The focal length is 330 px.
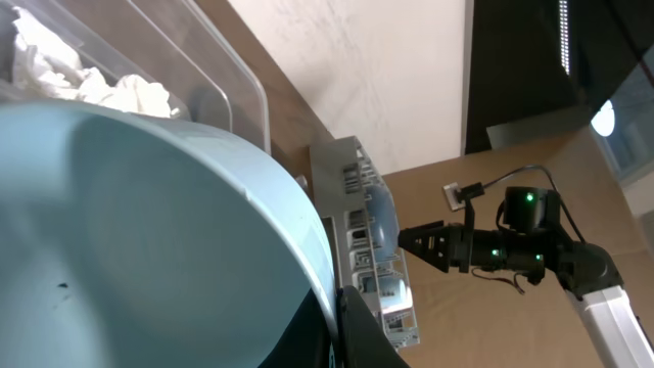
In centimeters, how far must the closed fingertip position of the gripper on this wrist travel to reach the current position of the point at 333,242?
54.3

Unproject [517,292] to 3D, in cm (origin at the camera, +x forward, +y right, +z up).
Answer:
(101.4, 57.9, -33.4)

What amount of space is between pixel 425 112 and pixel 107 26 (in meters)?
0.780

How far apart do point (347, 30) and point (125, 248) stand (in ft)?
1.855

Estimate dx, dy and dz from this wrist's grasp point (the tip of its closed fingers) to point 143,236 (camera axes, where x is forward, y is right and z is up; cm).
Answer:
(2.7, -6.8, 1.4)

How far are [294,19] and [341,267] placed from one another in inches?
17.29

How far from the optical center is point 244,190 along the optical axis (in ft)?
0.217

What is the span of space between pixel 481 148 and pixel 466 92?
0.380 meters

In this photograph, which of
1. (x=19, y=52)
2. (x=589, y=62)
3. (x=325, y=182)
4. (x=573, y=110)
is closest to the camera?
(x=19, y=52)

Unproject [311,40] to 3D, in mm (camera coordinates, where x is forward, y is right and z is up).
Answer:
(600, -34, 261)

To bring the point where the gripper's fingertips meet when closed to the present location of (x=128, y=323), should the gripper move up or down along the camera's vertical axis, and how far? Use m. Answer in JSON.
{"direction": "down", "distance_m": 0.021}

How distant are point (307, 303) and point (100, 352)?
9.7 centimetres

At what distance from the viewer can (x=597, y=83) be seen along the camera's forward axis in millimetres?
939

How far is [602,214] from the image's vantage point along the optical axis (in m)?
1.001

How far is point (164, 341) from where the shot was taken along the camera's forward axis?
131 millimetres

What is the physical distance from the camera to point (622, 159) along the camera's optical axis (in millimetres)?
1657

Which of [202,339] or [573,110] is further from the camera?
[573,110]

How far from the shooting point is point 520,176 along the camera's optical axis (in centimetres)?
109.8

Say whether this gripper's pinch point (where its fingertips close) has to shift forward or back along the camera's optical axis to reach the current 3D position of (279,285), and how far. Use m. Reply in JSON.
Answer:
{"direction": "forward", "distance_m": 0.024}

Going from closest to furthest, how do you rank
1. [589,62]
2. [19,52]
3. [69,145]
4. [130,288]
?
1. [69,145]
2. [130,288]
3. [19,52]
4. [589,62]

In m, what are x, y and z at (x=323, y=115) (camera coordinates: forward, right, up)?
(0.829, -0.016, 0.173)

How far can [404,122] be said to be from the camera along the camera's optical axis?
3.023ft

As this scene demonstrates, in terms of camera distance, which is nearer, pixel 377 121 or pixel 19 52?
pixel 19 52

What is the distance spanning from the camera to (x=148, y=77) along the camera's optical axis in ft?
0.983

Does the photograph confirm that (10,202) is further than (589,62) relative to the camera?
No

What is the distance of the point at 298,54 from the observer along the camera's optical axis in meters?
0.628

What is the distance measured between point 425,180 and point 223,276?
1.153 metres
